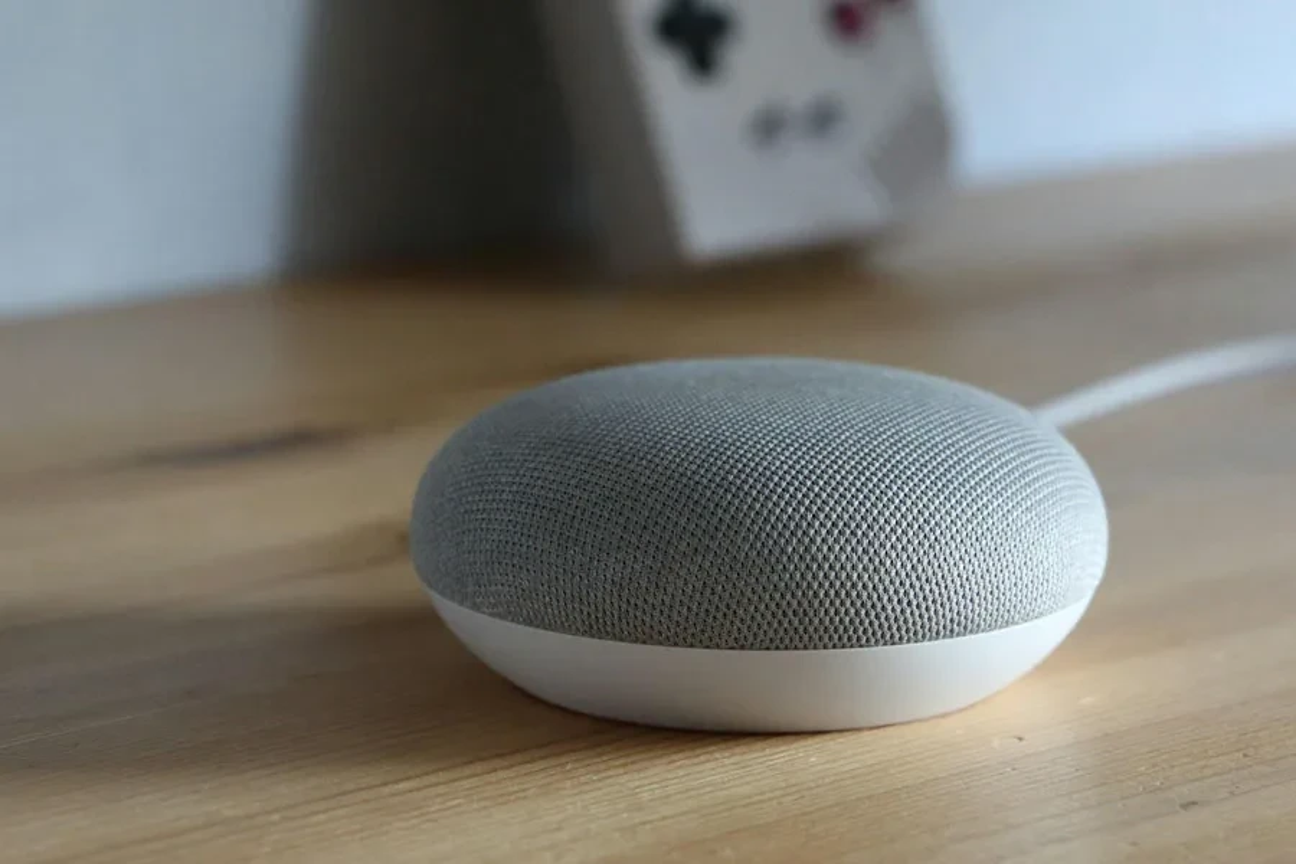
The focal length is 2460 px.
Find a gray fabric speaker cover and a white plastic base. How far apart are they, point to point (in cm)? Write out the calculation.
Gray fabric speaker cover: at (756, 509), depth ≈ 34.0 cm
White plastic base: at (758, 678), depth ≈ 34.3 cm
Gap in the image plane ≈ 2.4 cm
Depth gap = 34.3 - 34.0 = 0.3 cm
Straight-line distance = √(gap in the image plane² + depth gap²) = √(2.4² + 0.3²) = 2.4 cm
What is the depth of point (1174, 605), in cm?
39.9
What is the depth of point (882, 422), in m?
0.357
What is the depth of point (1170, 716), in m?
0.361
